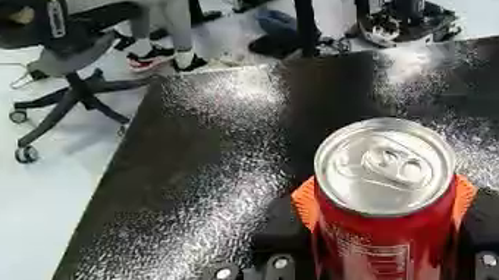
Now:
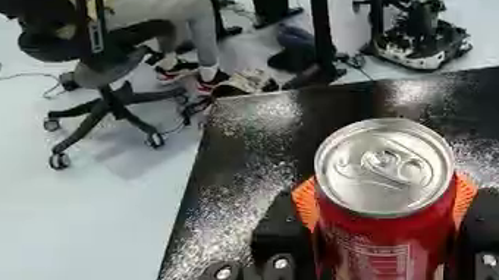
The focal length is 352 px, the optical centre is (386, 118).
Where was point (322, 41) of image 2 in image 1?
[305, 24]
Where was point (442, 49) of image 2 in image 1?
[430, 31]
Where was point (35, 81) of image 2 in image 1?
[3, 71]
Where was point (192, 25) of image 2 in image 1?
[164, 8]
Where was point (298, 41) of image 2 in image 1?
[280, 25]
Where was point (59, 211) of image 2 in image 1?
[26, 208]
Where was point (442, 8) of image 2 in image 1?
out of view
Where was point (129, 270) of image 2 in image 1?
hidden
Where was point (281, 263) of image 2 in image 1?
on the gripper
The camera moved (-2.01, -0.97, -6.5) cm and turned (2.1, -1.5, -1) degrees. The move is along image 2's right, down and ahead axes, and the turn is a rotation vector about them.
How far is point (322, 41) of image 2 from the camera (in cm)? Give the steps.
Same point in image 1: (305, 24)
Lens distortion: small
Corrected for the turn = (305, 24) rotated by (-2.1, 1.5, 1) degrees = (317, 37)
Shift in x = 317 - 322 = -5 px, too small to triangulate
Estimated depth ≈ 222.0 cm
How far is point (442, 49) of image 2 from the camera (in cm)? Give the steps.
Same point in image 1: (430, 31)
Lens distortion: small
Corrected for the turn = (430, 31) rotated by (-2.1, 1.5, 1) degrees = (440, 45)
Shift in y = 45 - 49 = -4 px, too small to triangulate
Estimated depth ≈ 237.6 cm
